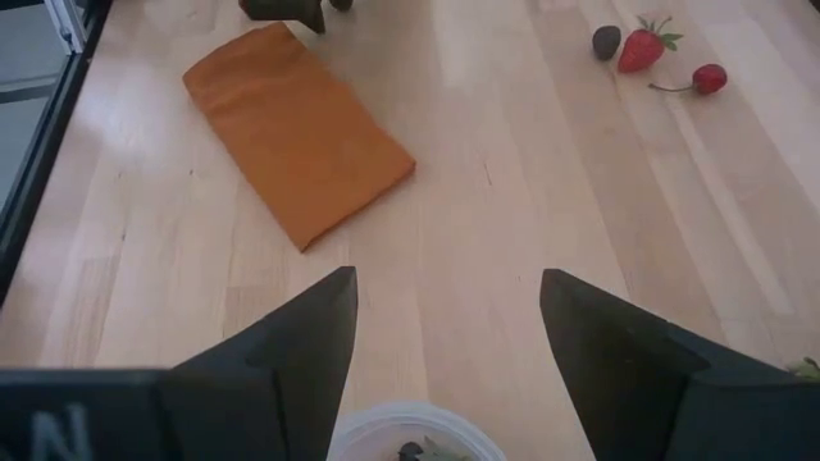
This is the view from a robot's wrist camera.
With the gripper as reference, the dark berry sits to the right.
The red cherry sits thirty-five centimetres from the gripper's fingertips.
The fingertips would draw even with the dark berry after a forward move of thirty centimetres.
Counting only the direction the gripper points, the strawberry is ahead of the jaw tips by twenty-eight centimetres.
